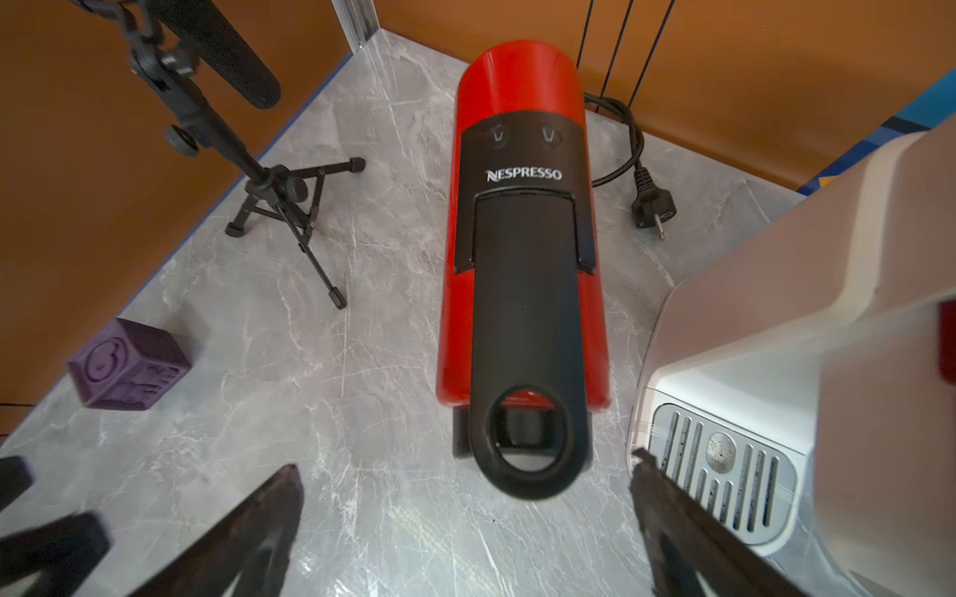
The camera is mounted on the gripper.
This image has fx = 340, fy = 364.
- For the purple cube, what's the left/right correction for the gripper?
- I'd say 11.9 inches left.
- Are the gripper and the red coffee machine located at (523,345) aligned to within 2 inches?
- yes
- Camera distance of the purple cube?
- Maybe 11.8 inches.
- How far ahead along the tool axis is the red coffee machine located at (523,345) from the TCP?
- Looks like 1.6 inches.
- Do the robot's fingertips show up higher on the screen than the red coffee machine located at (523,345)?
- No.
